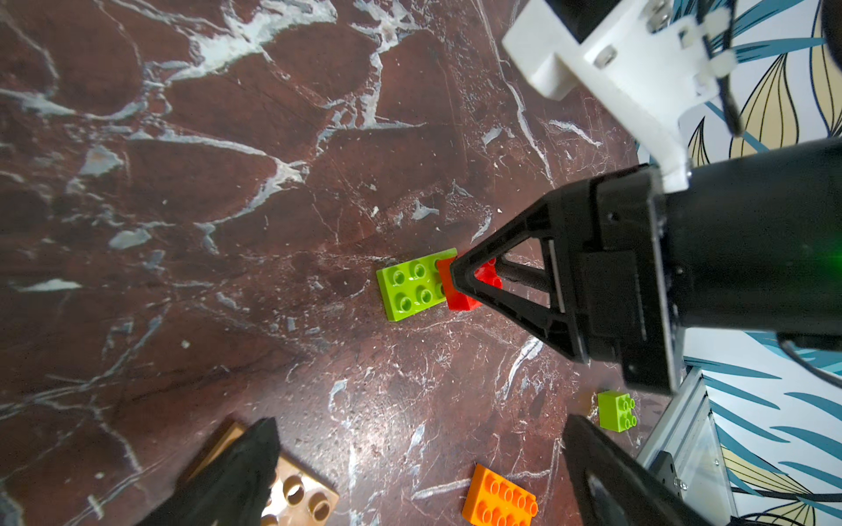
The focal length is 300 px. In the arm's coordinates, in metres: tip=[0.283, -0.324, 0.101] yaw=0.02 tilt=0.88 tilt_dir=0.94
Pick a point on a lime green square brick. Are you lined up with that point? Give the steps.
Lime green square brick: pixel (410, 282)
Going straight down, the gripper lands at: (328, 384)
Gap right in the picture ≈ 0.046 m
Gap up in the picture ≈ 0.056 m
Picture right, in the arm's axes = (cos(yaw), sin(yaw)) = (cos(0.02), sin(0.02)) = (1.000, 0.020)
Picture up, in the arm's axes = (-sin(yaw), cos(yaw)) = (-0.020, 1.000)
Move = gap right · picture right + gap up · picture up = 0.046 · (1.000, 0.020) + 0.056 · (-0.020, 1.000) = (0.045, 0.057) m
New position = tip + move = (0.283, -0.324) + (0.045, 0.057) = (0.328, -0.267) m
Distance to move = √(0.045² + 0.057²) = 0.073 m
Lined up (within 0.02 m)? 0.073 ≥ 0.02, so no
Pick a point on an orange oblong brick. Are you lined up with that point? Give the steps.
Orange oblong brick: pixel (498, 502)
Going straight down, the gripper lands at: (328, 384)
Gap right in the picture ≈ 0.124 m
Gap up in the picture ≈ -0.087 m
Picture right, in the arm's axes = (cos(yaw), sin(yaw)) = (cos(0.02), sin(0.02)) = (1.000, 0.020)
Picture up, in the arm's axes = (-sin(yaw), cos(yaw)) = (-0.020, 1.000)
Move = gap right · picture right + gap up · picture up = 0.124 · (1.000, 0.020) + (-0.087) · (-0.020, 1.000) = (0.126, -0.085) m
New position = tip + move = (0.283, -0.324) + (0.126, -0.085) = (0.409, -0.409) m
Distance to move = √(0.126² + (-0.085)²) = 0.152 m
Lined up (within 0.02 m)? 0.152 ≥ 0.02, so no
